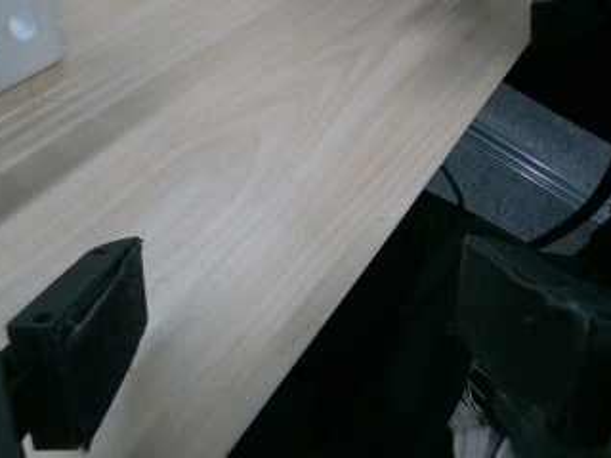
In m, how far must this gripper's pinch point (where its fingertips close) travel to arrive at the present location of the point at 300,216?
0.032

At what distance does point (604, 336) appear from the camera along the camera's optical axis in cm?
6.1

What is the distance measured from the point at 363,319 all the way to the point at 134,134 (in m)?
0.145

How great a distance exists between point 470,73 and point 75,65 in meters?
0.181

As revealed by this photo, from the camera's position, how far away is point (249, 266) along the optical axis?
129mm

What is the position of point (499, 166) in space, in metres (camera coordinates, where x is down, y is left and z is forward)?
(-0.156, -0.483, 1.083)

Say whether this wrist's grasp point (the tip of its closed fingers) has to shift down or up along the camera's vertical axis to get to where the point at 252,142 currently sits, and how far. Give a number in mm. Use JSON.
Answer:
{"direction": "up", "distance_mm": 40}

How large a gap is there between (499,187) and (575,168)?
0.898ft

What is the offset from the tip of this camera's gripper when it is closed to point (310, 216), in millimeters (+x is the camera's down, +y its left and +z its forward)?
(-12, -2, 31)

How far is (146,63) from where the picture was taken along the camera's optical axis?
0.163 metres

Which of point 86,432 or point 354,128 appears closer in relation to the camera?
point 86,432

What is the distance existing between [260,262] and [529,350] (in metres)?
0.079

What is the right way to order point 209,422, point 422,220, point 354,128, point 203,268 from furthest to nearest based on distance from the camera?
point 422,220
point 354,128
point 203,268
point 209,422

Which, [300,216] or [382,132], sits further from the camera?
[382,132]

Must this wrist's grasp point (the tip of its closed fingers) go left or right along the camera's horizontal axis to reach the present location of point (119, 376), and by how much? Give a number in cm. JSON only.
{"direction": "left", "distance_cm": 3.6}

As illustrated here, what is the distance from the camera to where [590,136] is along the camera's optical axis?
123.9 cm

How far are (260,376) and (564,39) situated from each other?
161 millimetres

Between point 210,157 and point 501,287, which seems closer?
point 501,287

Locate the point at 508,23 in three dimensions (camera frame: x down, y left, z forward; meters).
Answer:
(-0.116, -0.114, 0.244)

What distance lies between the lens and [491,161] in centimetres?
108.6

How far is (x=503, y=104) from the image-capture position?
121.7cm

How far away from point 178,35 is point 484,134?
109.9 cm

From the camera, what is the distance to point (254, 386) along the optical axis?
0.112 m

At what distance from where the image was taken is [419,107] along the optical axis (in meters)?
0.189

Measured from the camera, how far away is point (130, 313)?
0.273 ft

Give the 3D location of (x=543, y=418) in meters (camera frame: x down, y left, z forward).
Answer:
(0.031, -0.038, 0.070)

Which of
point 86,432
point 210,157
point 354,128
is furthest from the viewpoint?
point 354,128
